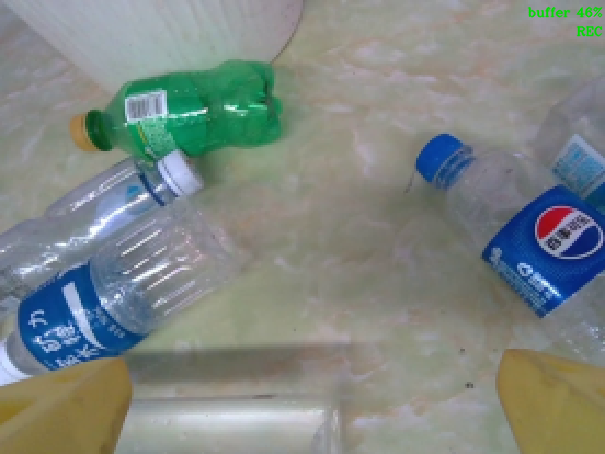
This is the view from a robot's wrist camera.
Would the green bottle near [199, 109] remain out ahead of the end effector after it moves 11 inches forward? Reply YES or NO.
NO
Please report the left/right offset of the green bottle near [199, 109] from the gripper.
Left by 2.9 inches
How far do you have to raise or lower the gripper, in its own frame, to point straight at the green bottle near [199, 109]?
Up by 1.6 inches
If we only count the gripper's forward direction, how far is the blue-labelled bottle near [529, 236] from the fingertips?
About 3.4 inches
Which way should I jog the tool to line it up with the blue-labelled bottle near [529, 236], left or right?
Right
